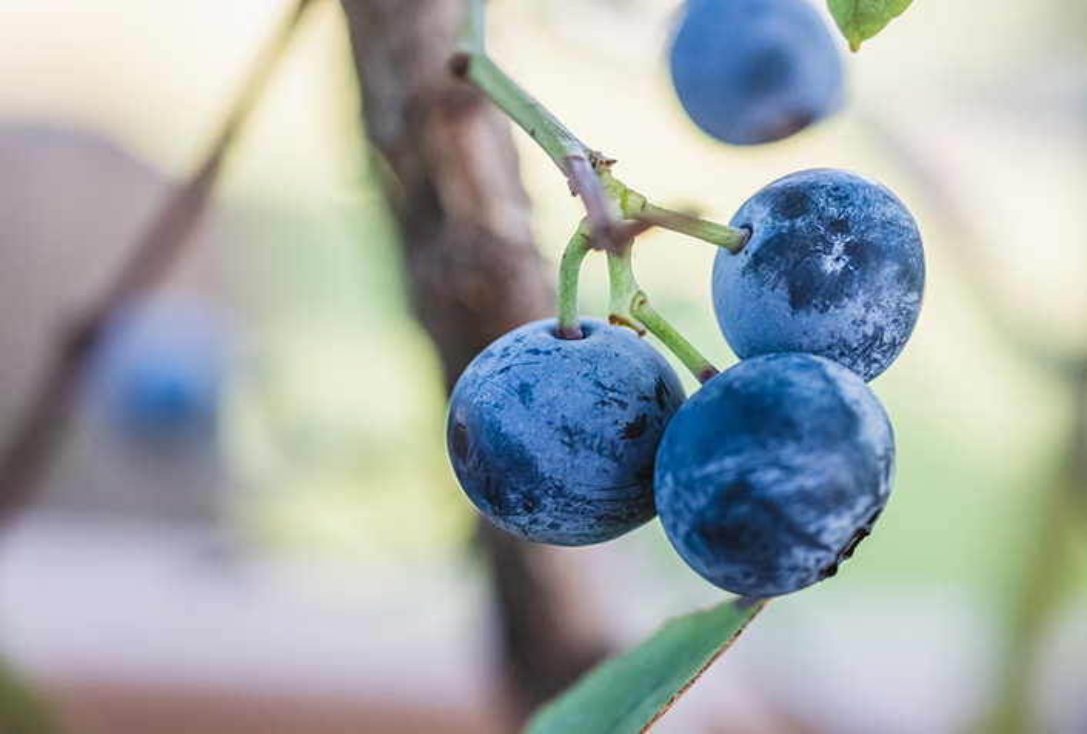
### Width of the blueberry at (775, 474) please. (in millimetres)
15 mm

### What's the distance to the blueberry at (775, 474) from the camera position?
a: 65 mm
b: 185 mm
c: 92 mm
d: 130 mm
a

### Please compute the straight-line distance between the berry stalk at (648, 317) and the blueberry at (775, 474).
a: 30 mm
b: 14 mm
b

